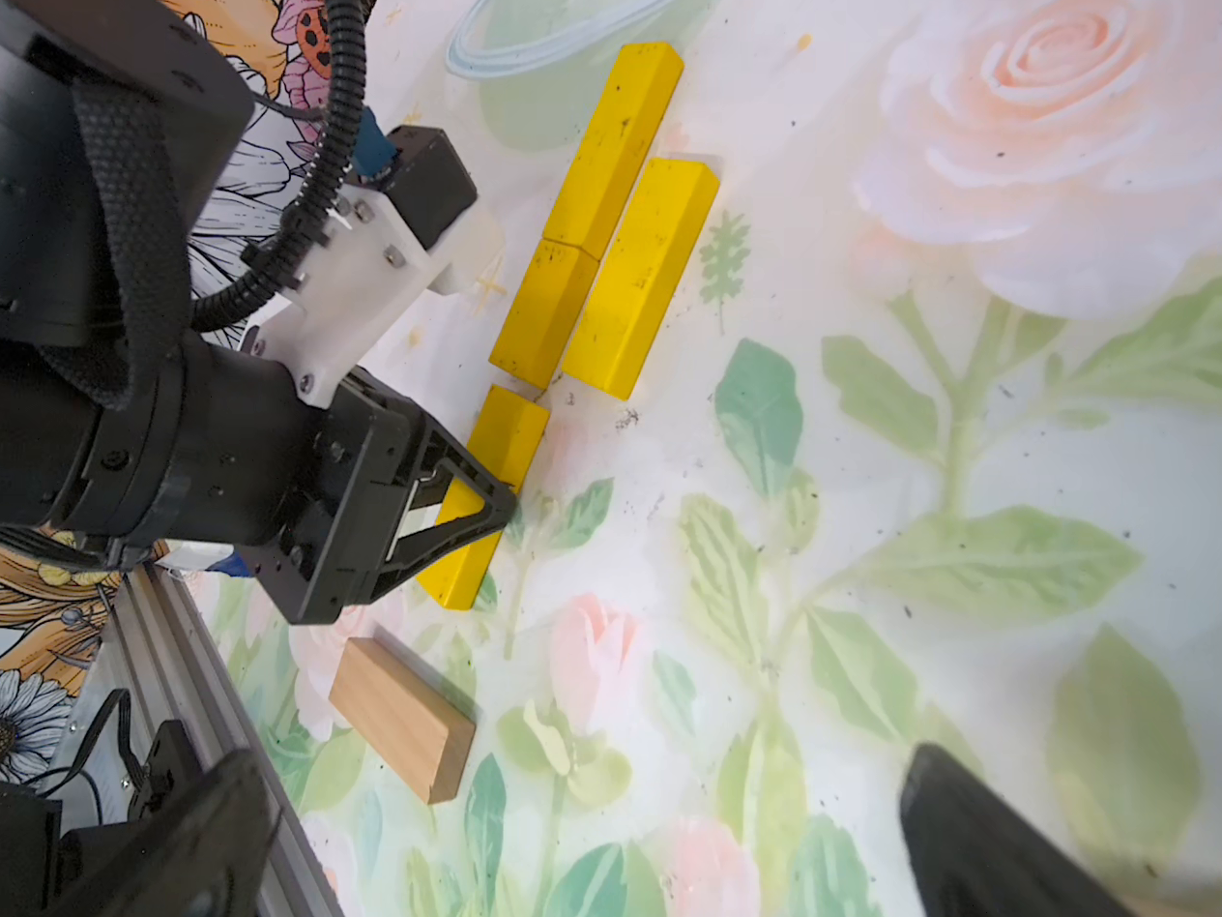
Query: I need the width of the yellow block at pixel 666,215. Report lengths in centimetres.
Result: about 3.2 centimetres
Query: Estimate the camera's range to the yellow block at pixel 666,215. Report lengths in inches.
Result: about 10.1 inches
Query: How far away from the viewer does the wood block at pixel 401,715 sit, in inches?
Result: about 11.1 inches
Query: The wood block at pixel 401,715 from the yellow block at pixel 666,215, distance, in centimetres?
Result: about 22.7 centimetres
